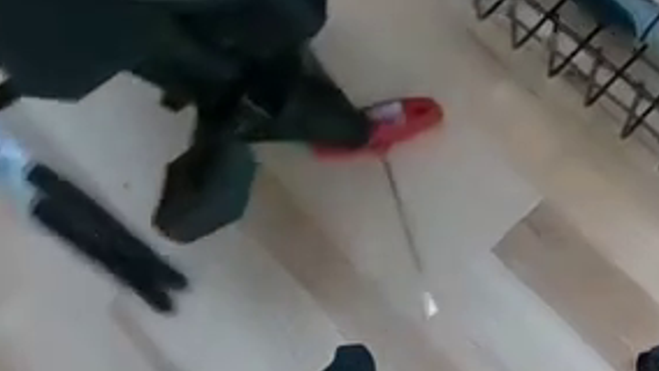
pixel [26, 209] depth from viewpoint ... 458 millimeters.
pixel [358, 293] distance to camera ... 410 millimeters.
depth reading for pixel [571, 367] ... 377 millimeters.
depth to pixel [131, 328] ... 424 millimeters.
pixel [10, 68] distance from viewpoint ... 277 millimeters.
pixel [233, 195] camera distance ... 357 millimeters.
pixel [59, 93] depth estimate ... 284 millimeters.
